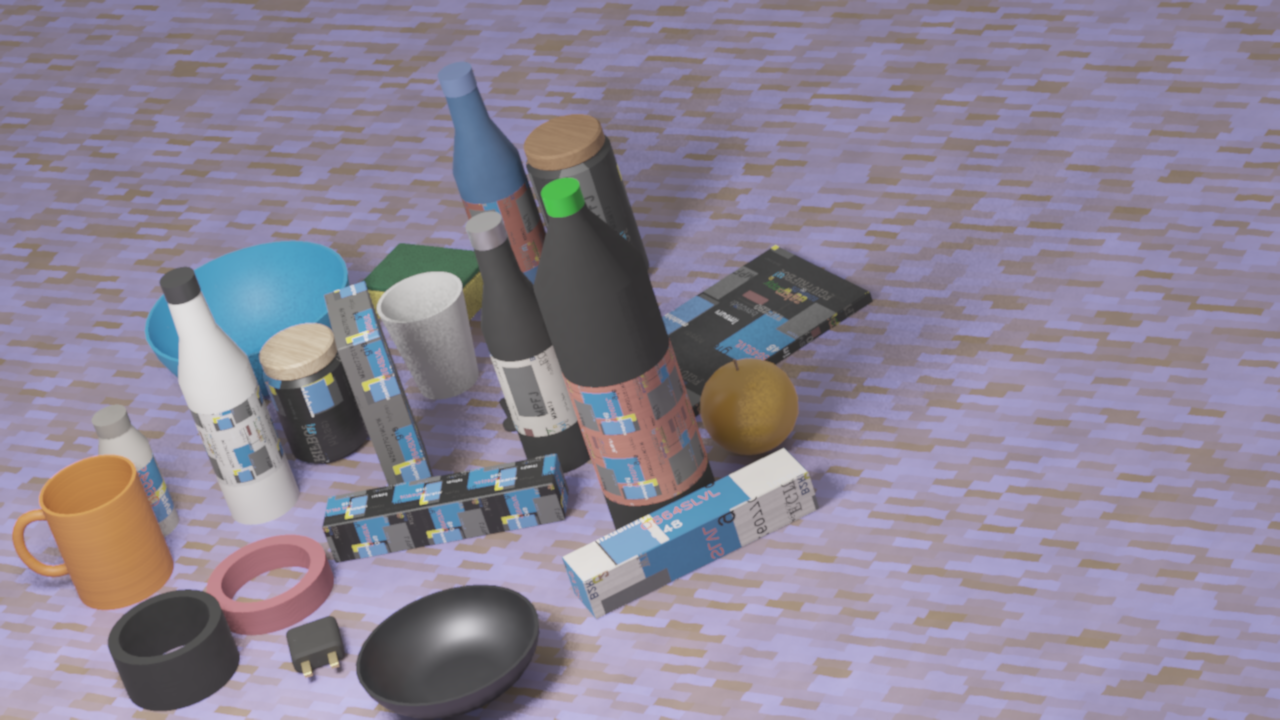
the mug at pixel (x=100, y=533) distance to camera (centimeters): 356
farther object (the spot at pixel (x=863, y=530) | the spot at pixel (x=953, y=19)): spot at pixel (x=953, y=19)
the box at pixel (x=690, y=533) depth (from camera) (centimeters): 341
camera depth of the bottle at pixel (x=491, y=168) (centimeters): 374
